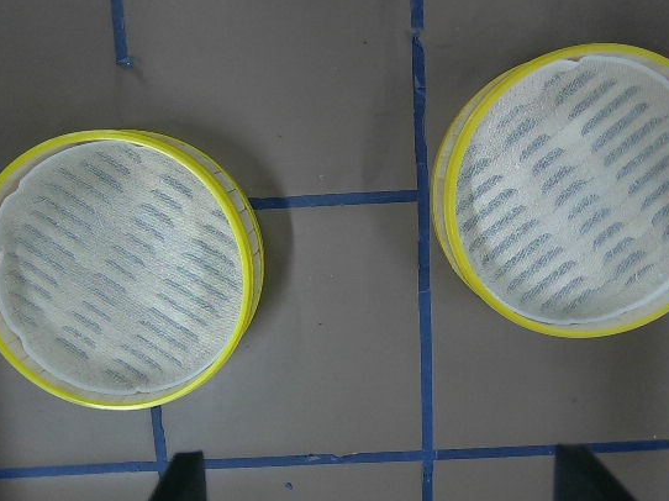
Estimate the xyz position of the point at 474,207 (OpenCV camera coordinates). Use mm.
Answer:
(112, -34, 461)

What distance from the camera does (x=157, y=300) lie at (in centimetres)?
46.9

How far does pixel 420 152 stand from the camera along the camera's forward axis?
0.480 meters

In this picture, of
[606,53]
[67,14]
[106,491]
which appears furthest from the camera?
[106,491]

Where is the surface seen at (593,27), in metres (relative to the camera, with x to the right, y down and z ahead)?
(0.209, -0.180, 0.464)

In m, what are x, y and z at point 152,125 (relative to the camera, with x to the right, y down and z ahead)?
(-0.150, -0.104, 0.474)

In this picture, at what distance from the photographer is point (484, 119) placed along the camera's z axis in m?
0.447

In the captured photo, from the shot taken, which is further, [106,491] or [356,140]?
[106,491]

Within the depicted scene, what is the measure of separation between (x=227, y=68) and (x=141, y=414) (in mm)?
311

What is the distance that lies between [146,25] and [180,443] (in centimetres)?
36.1

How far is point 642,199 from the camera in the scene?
462 mm

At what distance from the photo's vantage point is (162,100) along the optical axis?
471mm

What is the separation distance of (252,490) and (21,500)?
21.5 cm

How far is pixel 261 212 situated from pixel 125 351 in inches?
6.31

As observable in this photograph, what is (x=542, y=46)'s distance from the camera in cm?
46.7

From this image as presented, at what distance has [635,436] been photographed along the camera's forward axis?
0.517 metres

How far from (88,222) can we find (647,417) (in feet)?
1.681

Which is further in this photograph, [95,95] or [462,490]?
[462,490]

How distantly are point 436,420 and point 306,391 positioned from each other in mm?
120

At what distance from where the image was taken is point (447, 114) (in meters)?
0.476

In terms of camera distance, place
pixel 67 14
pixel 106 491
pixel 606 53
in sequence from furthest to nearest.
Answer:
pixel 106 491, pixel 67 14, pixel 606 53

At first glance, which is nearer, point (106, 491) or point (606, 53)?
point (606, 53)

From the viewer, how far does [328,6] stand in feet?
1.511
